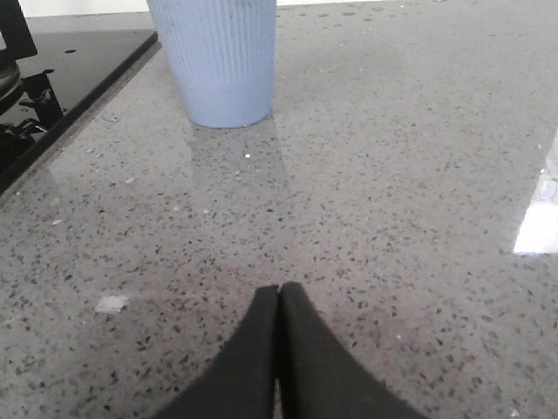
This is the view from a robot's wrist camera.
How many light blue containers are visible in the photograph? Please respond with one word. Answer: One
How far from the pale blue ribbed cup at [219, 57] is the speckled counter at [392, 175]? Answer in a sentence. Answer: The distance is about 0.11 m.
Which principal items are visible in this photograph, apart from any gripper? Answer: A blue container, a speckled countertop and part of a dark stove.
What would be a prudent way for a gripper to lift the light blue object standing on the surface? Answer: Grasp its sides gently and keep it upright.
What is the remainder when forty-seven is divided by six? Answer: The remainder is five.
